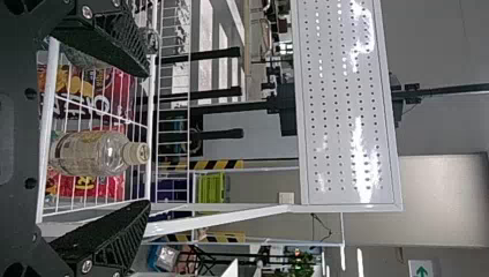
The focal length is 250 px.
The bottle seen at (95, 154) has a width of 6.0 centimetres.
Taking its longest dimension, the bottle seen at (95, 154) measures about 12.9 centimetres.
